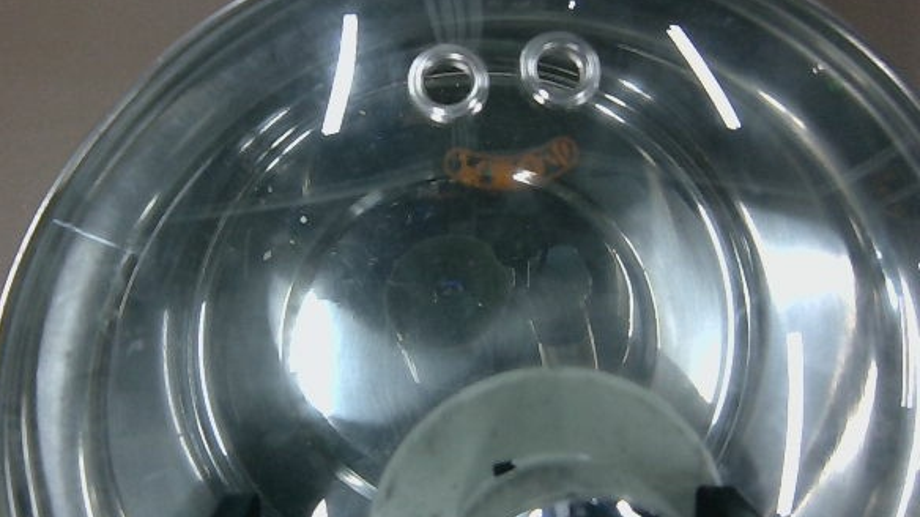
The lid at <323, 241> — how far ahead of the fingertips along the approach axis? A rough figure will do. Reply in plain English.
The fingertips would draw level with the lid at <323, 241> after a forward move of 102 mm.
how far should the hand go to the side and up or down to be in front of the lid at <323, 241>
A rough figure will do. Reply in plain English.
Before approaching the lid at <323, 241>, the arm must first move 46 mm to the left and 47 mm up.
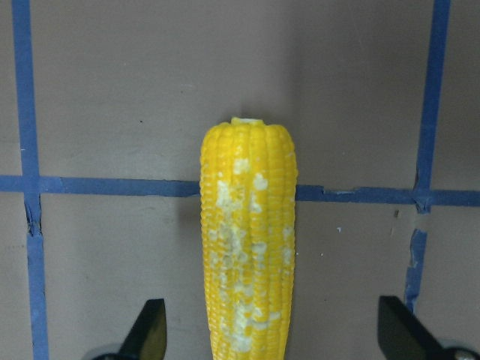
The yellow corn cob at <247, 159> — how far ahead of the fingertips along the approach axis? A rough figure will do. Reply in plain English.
The fingertips would draw level with the yellow corn cob at <247, 159> after a forward move of 9 mm.
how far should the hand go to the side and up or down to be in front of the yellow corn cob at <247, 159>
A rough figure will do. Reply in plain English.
Before approaching the yellow corn cob at <247, 159>, the arm must first move 10 mm to the left and 67 mm up.
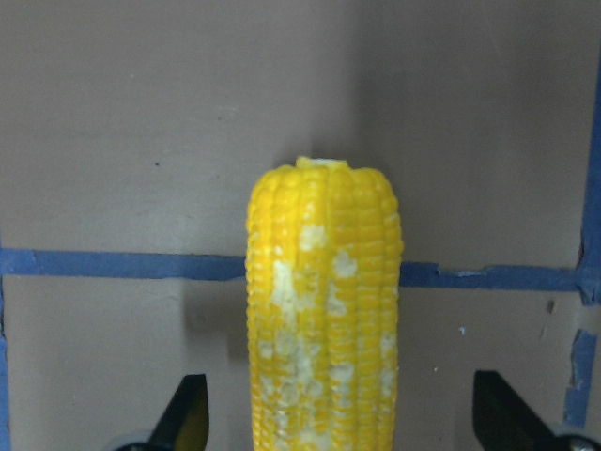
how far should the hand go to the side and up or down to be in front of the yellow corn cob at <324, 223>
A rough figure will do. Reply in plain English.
Before approaching the yellow corn cob at <324, 223>, the arm must first move 6 mm to the left and 63 mm up.
